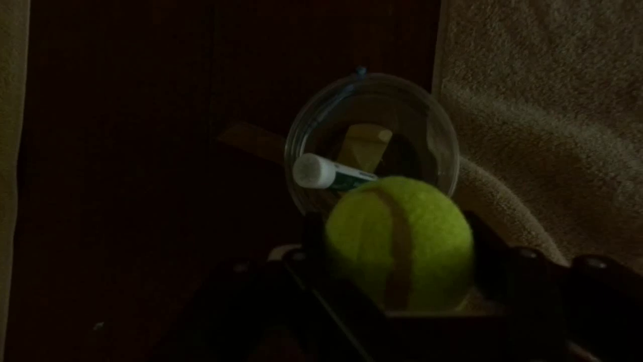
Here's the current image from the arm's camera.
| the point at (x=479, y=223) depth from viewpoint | 15 cm |
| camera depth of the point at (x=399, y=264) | 13 cm |
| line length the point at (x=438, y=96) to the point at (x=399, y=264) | 21 cm |
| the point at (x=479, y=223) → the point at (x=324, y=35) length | 22 cm |
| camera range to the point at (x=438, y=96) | 30 cm |
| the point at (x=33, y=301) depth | 32 cm |
